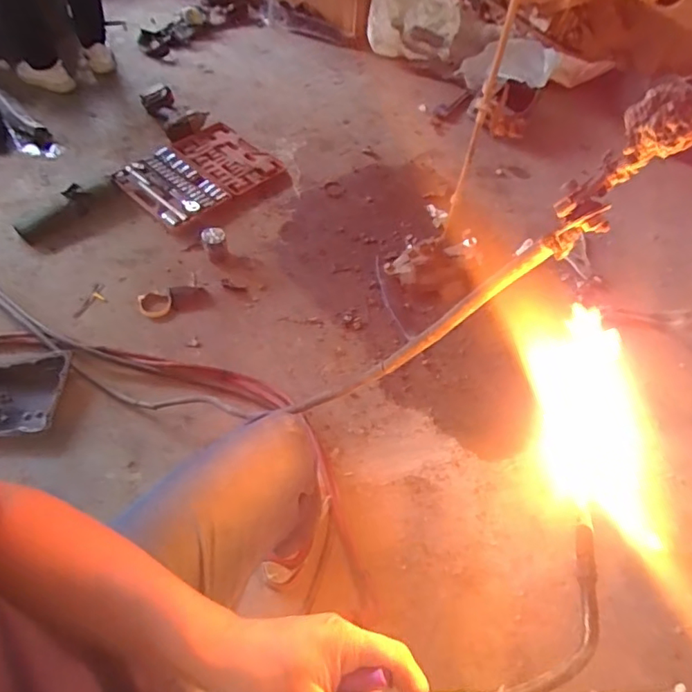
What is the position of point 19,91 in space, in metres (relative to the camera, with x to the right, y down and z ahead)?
(-1.204, -0.937, 1.947)

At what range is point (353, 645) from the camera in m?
0.348

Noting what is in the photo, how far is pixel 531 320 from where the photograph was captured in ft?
4.870

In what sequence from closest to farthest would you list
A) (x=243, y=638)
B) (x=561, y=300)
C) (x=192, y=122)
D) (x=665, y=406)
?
1. (x=243, y=638)
2. (x=665, y=406)
3. (x=561, y=300)
4. (x=192, y=122)

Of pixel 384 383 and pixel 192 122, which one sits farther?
pixel 192 122

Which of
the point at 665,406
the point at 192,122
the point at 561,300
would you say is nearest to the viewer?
the point at 665,406

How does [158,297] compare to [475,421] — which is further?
[158,297]

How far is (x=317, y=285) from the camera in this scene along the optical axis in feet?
4.986

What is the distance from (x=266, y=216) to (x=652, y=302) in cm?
119.7

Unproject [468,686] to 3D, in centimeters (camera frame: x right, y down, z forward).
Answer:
(22.9, 63.8, 99.1)

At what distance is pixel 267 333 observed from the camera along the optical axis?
1.418 meters

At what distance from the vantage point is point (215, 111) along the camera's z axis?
192.6 centimetres

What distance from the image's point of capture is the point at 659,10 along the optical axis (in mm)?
763

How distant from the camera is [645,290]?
158.3 cm

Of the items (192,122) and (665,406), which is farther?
(192,122)

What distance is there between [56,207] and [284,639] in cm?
162.0

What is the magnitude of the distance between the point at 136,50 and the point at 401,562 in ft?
7.290

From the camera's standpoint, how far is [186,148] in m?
1.781

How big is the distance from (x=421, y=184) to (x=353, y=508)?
1075mm

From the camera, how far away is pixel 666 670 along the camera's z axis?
3.351 feet

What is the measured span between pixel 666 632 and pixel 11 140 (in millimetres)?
2298

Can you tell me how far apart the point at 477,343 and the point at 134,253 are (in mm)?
1003

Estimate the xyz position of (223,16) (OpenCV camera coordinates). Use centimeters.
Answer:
(-52.2, -139.7, 224.4)
